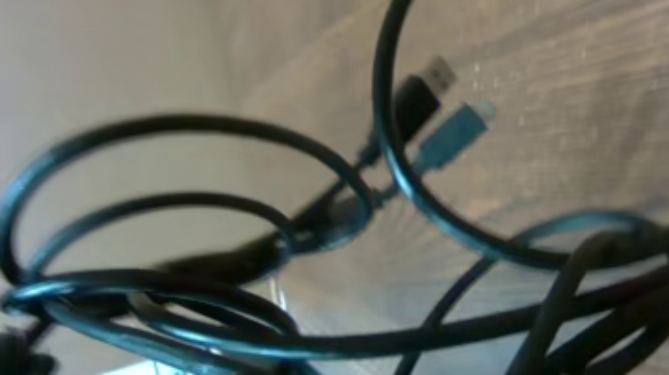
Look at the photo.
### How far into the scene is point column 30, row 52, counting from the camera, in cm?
94.8cm

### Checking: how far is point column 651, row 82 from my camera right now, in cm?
23.6cm

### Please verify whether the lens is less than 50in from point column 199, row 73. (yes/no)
yes

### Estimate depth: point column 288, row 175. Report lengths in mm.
805mm

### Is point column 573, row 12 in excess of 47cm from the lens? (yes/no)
no

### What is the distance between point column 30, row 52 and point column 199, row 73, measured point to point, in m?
0.241m

